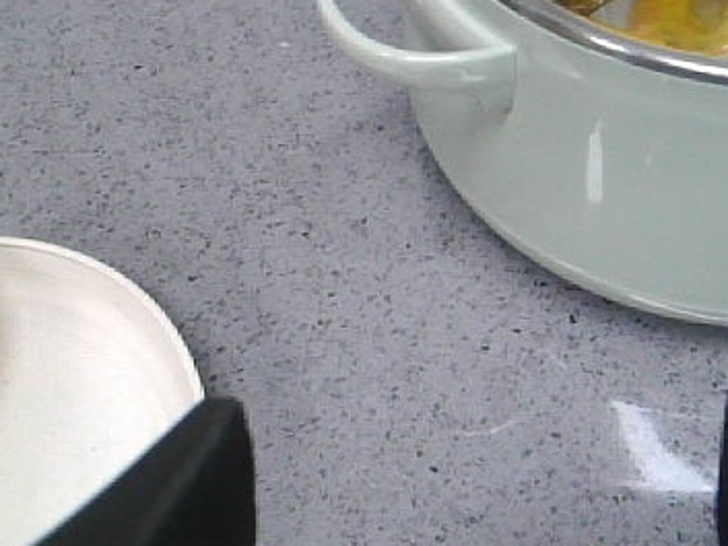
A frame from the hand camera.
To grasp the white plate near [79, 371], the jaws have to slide left.
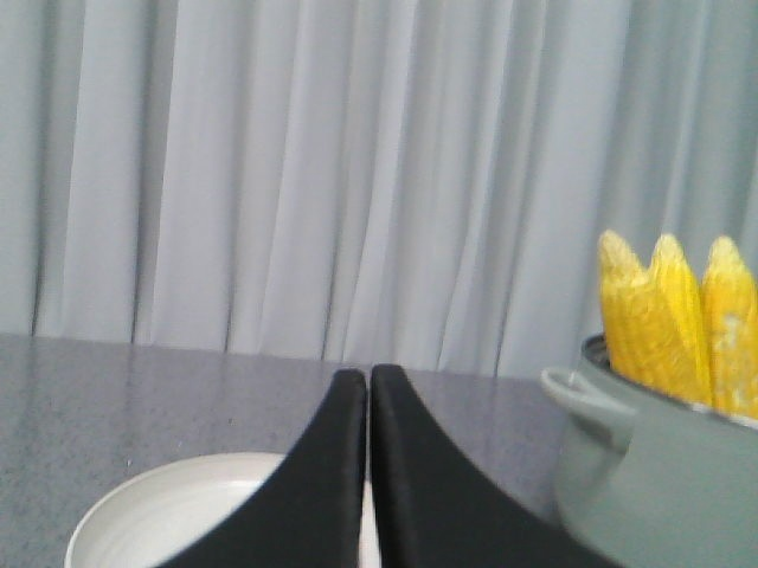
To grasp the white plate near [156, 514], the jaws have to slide left.
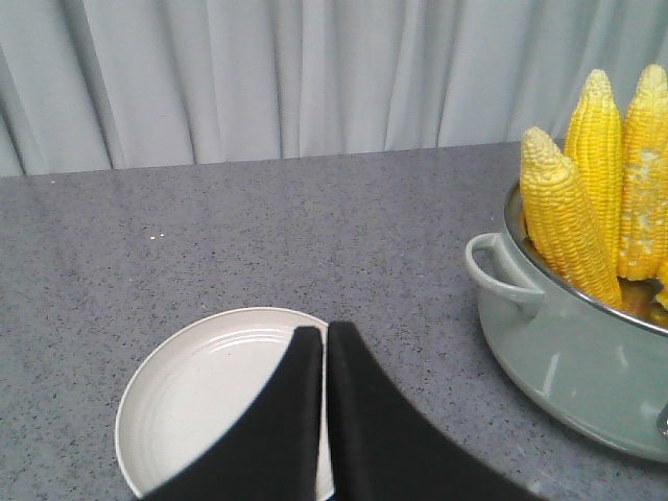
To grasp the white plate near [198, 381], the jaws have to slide left.
